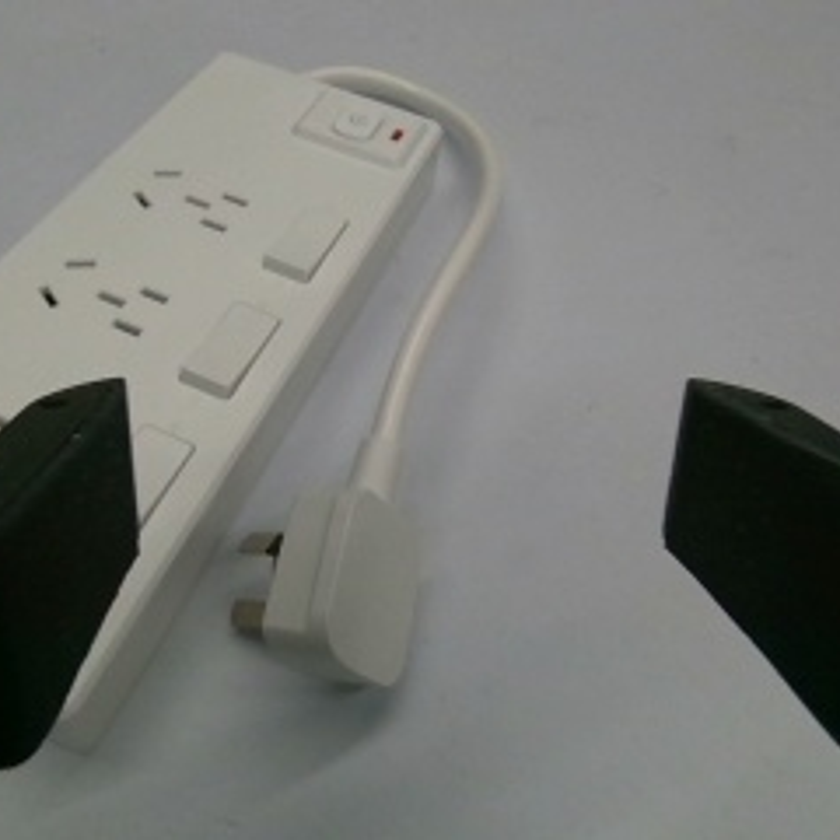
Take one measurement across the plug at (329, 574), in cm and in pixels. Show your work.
Real size ≈ 3.8 cm
Endpoints: (313, 674), (344, 487)
Apparent size = √((344 − 313)² + (674 − 487)²) = 190 px
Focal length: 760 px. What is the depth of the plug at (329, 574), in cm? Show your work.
Distance = focal length × real size ÷ apparent size = 760 × 3.8 ÷ 190 = 15.2 cm
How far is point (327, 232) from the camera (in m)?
0.22
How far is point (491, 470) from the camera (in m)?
0.20
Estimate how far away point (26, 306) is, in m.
0.19
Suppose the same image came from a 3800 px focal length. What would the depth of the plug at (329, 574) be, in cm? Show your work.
Distance = focal length × real size ÷ apparent size = 3800 × 3.8 ÷ 190 = 76.0 cm
